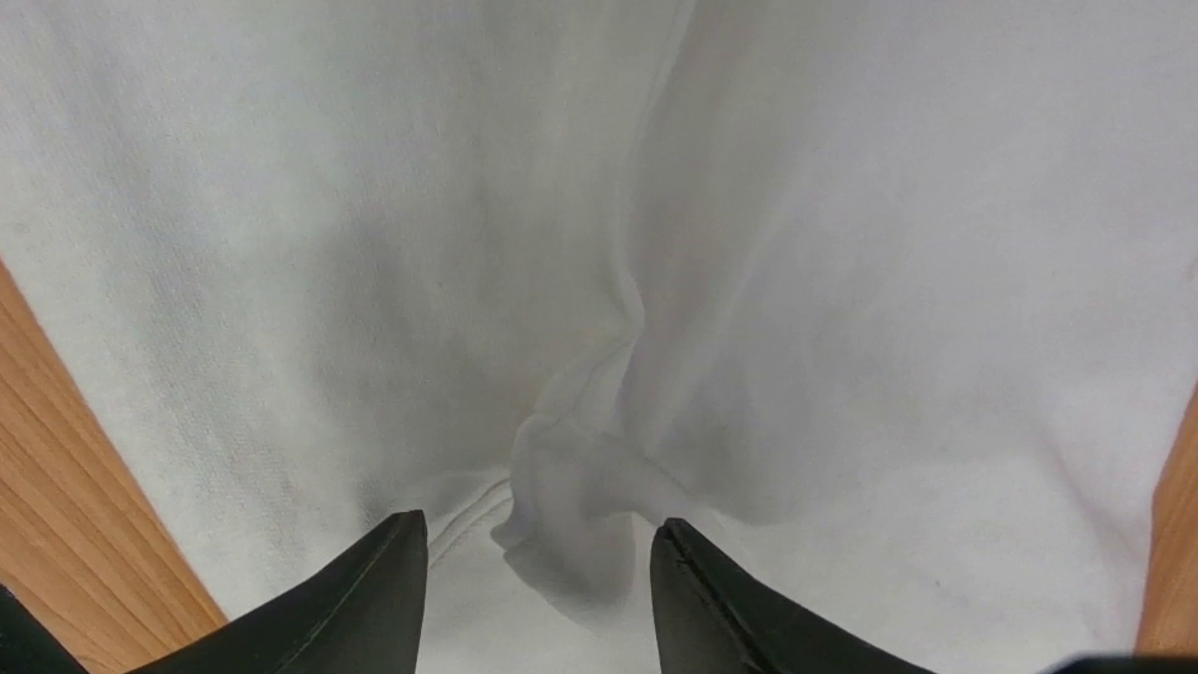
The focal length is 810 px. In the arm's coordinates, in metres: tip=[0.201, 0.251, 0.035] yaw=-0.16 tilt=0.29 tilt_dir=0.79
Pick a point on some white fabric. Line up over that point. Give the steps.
White fabric: at (751, 261)
Where the gripper would land: (519, 461)
Offset right in the image ≈ 0.044 m
Offset up in the image ≈ 0.042 m
Image right, in the arm's axes = (cos(yaw), sin(yaw)) = (cos(-0.16), sin(-0.16)) = (0.987, -0.159)
Image up, in the arm's axes = (-sin(yaw), cos(yaw)) = (0.159, 0.987)
Move = offset right * image right + offset up * image up = 0.044 * (0.987, -0.159) + 0.042 * (0.159, 0.987) = (0.050, 0.034) m
Goal = tip + move = (0.201, 0.251) + (0.050, 0.034) = (0.251, 0.285) m
Distance to move = sqrt(0.050^2 + 0.034^2) = 0.060 m
Lined up to begin with (within 0.02 m)? 0.060 >= 0.02, so no
